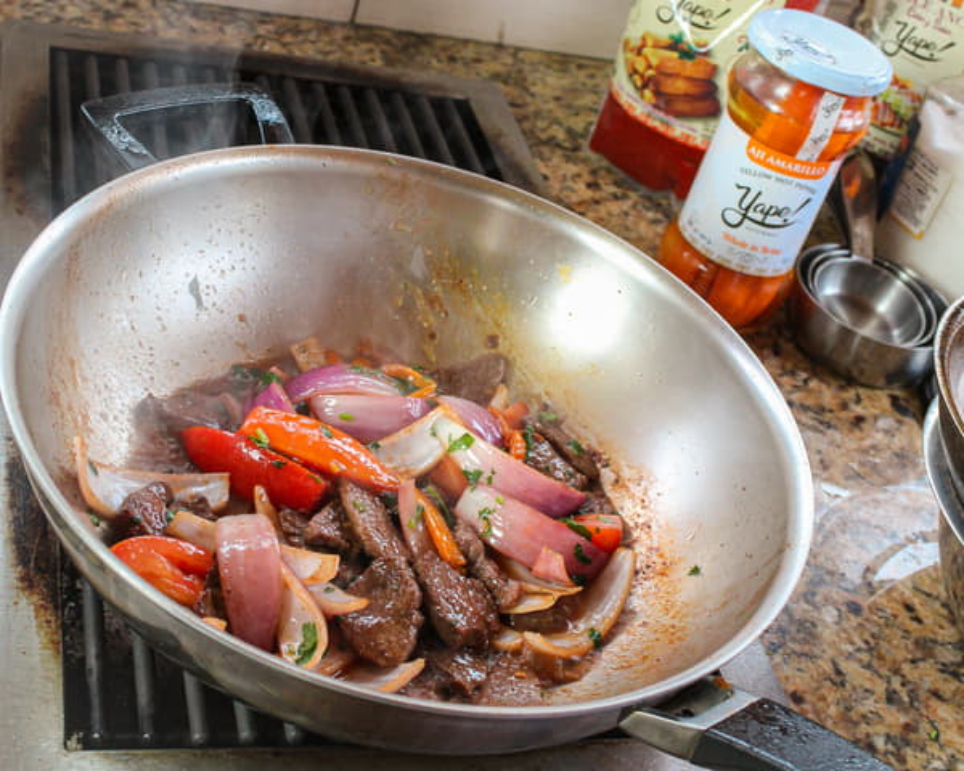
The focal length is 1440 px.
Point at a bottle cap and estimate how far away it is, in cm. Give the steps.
Position in the image: (820, 52)
Edges: (751, 23), (889, 81)
Span in the image = sqrt((889 - 751)^2 + (81 - 23)^2) = 150 px
Physical span ≈ 6.3 cm
Distance from the camera = focal length * physical span / span in the image = 1440 * 6.3 / 150 = 60.5 cm
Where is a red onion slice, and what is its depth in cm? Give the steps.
Position in the image: (506, 471)
Edges: (434, 429), (574, 509)
Span in the image = sqrt((574 - 434)^2 + (509 - 429)^2) = 161 px
Physical span ≈ 6.5 cm
Distance from the camera = focal length * physical span / span in the image = 1440 * 6.5 / 161 = 58.1 cm
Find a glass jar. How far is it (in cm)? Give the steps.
Position in the image: (773, 161)
Edges: (712, 302), (831, 23)
Span in the image = sqrt((831 - 712)^2 + (302 - 23)^2) = 303 px
Physical span ≈ 13.3 cm
Distance from the camera = focal length * physical span / span in the image = 1440 * 13.3 / 303 = 63.2 cm
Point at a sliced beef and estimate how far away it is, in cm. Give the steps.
Position in the image: (384, 612)
Edges: (378, 664), (392, 559)
Span in the image = sqrt((392 - 378)^2 + (664 - 559)^2) = 106 px
Physical span ≈ 3.8 cm
Distance from the camera = focal length * physical span / span in the image = 1440 * 3.8 / 106 = 51.6 cm
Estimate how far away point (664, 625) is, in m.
0.545
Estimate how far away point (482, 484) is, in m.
0.576
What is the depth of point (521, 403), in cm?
63.2
